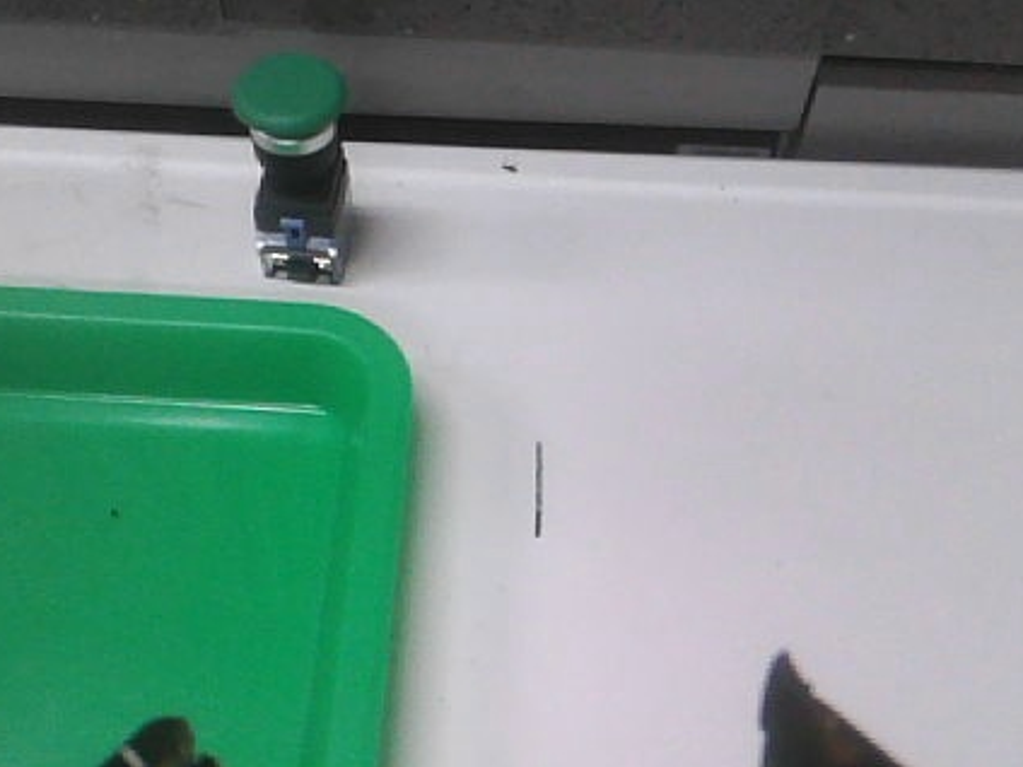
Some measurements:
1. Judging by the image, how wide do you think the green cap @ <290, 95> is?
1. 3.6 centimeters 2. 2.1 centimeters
1.
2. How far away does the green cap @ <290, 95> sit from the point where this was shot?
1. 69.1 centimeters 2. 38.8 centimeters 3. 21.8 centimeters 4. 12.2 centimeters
2.
